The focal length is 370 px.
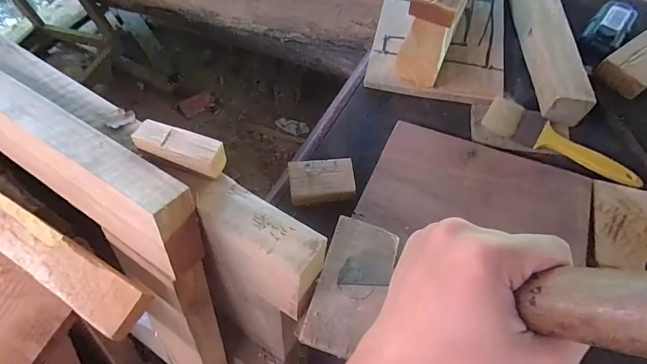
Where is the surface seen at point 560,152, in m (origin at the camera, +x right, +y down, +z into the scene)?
(0.275, -0.034, 0.433)

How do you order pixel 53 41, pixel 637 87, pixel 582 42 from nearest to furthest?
1. pixel 637 87
2. pixel 582 42
3. pixel 53 41

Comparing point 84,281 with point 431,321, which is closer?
point 431,321

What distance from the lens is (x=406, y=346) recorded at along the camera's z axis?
193mm

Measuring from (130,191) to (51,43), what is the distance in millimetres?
1749

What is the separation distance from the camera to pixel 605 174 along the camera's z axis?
414 millimetres

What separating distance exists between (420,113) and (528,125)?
0.409ft

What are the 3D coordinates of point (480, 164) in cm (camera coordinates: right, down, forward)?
(17.3, -2.0, 41.2)

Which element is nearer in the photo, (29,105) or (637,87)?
(29,105)

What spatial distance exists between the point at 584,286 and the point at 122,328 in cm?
32.7

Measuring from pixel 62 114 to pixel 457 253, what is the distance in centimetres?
33.6

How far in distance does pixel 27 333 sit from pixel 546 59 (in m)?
0.61

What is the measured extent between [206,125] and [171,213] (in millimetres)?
1117

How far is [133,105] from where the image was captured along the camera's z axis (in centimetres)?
131.8

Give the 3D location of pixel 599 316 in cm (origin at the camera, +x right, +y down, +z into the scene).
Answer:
(10.9, 5.3, 14.7)

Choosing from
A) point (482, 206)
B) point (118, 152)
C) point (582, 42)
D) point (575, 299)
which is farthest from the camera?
point (582, 42)

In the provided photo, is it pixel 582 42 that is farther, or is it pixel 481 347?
pixel 582 42

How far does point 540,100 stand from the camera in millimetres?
452

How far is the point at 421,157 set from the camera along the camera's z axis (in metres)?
0.41

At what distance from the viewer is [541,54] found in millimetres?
460

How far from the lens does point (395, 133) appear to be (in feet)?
1.41

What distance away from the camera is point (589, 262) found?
36.4 cm

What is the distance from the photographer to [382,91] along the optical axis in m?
0.49
